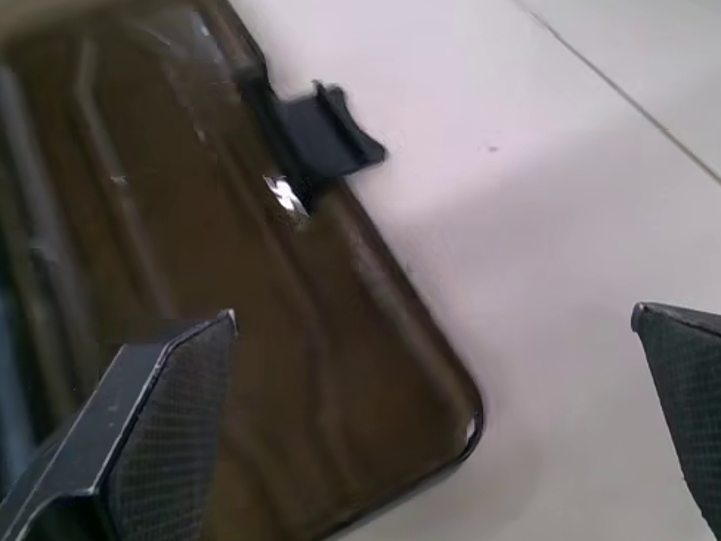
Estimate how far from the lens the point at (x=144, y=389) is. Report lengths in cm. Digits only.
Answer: 6.7
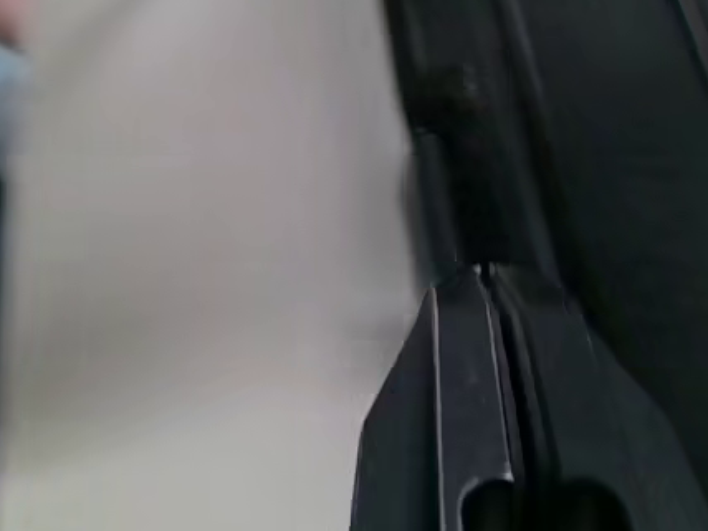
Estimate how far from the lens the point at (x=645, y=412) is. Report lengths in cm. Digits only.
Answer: 6.3
